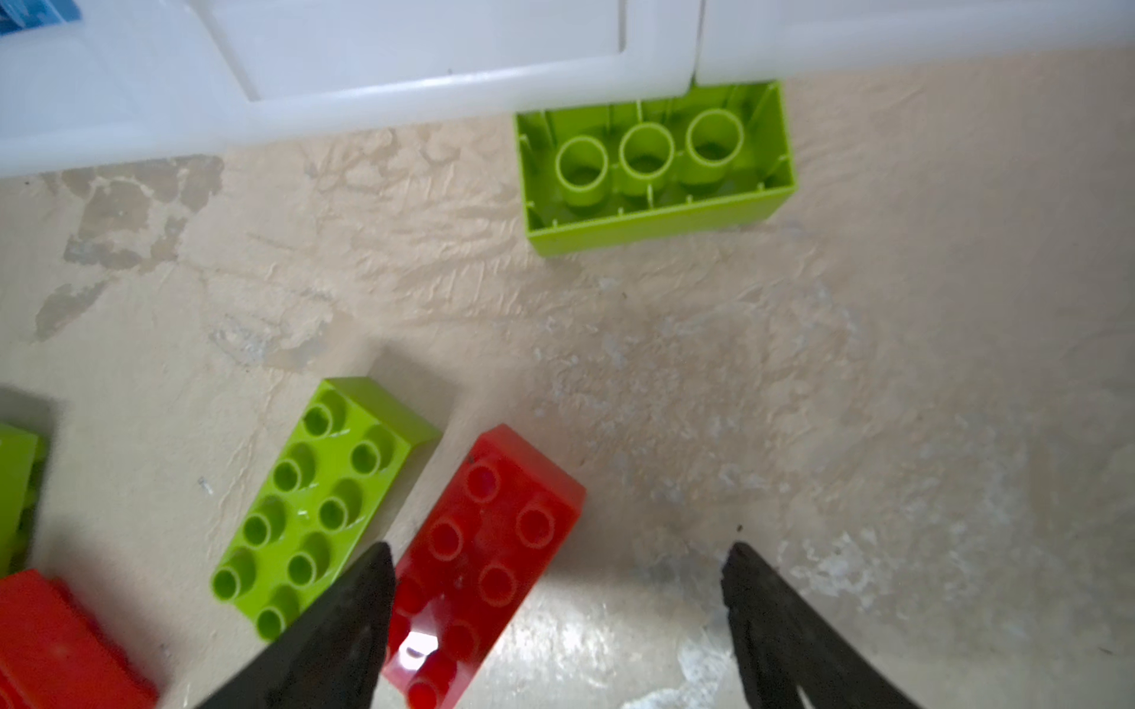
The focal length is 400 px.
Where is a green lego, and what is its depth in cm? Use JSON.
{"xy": [636, 171], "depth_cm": 10.4}
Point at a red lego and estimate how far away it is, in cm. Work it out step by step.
Pixel: (502, 518)
Edges: (414, 538), (518, 606)
Apparent span = √((518 − 414)² + (606 − 538)²) = 124 px
Real span ≈ 3.0 cm
Depth = focal length × real span ÷ apparent span = 400 × 3.0 ÷ 124 = 9.7 cm
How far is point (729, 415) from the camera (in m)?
0.11
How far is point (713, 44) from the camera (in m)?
0.08
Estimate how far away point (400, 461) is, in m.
0.10
